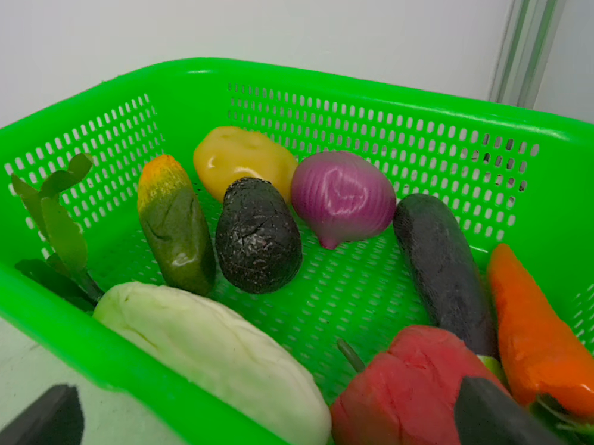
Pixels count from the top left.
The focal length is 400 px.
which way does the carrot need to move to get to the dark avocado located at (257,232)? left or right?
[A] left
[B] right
A
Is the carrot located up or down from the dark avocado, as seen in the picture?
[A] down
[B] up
A
